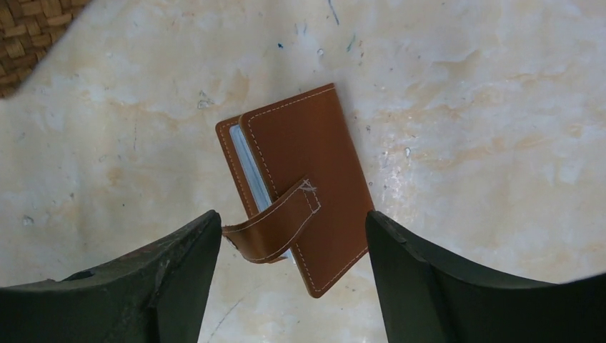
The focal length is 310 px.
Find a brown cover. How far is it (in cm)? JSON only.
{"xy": [310, 223], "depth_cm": 16.0}
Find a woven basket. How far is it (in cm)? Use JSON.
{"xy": [34, 19], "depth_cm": 17.7}
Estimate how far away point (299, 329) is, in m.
0.240
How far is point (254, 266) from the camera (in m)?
0.230
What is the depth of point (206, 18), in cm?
19.3
